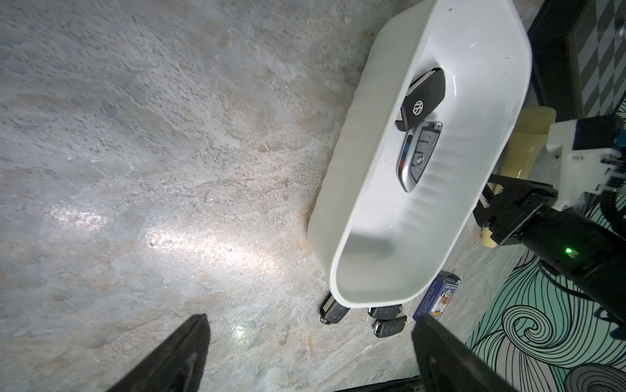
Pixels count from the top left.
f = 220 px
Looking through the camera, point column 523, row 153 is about 33 centimetres away.
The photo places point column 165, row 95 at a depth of 13 centimetres.
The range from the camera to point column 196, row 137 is 15 centimetres.
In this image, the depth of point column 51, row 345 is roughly 15 centimetres.
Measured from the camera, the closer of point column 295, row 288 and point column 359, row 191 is point column 359, row 191.
